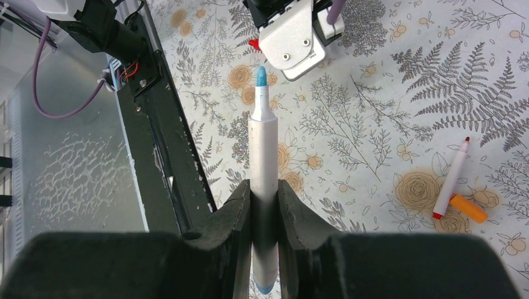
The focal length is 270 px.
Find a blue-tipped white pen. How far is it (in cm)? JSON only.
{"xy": [262, 143], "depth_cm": 11.1}
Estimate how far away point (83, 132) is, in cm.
56.4
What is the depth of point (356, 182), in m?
0.309
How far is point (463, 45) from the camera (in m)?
0.293
